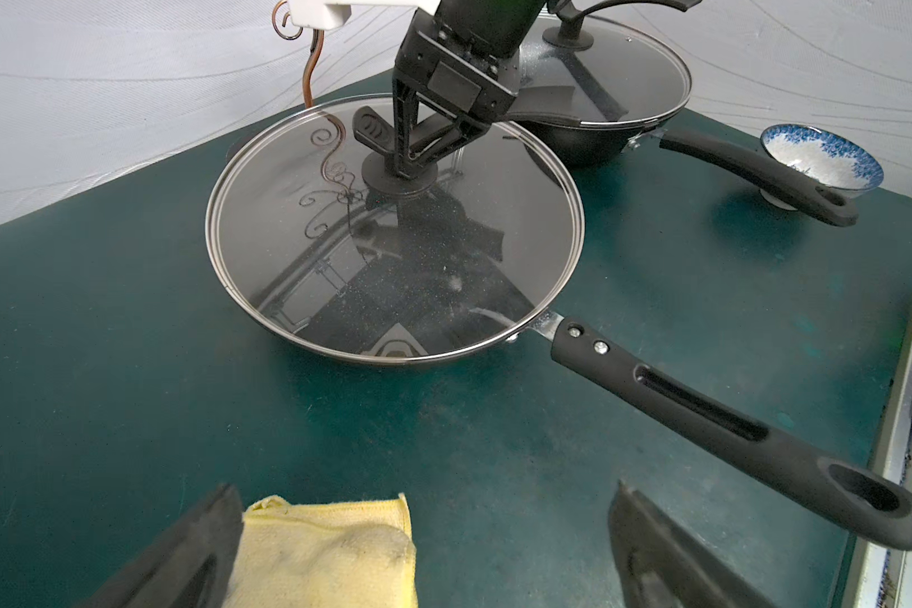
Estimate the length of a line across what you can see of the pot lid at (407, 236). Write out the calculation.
Actual size ≈ 27.6 cm
Opposite edges: (213, 192), (570, 273)
Size in the image = √((570 - 213)² + (273 - 192)²) = 366 px
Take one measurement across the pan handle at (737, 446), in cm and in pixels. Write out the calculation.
Actual size ≈ 2.4 cm
Opposite edges: (729, 463), (752, 419)
Size in the image = √((752 - 729)² + (463 - 419)²) = 50 px
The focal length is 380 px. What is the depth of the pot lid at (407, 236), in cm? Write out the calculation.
Distance from the camera = focal length · actual size / size in the image = 380 · 27.6 / 366 = 28.7 cm
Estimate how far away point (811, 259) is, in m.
0.41
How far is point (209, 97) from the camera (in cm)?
48.9
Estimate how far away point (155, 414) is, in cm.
29.4
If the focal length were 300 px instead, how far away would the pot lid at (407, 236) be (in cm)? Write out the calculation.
Distance from the camera = focal length · actual size / size in the image = 300 · 27.6 / 366 = 22.6 cm
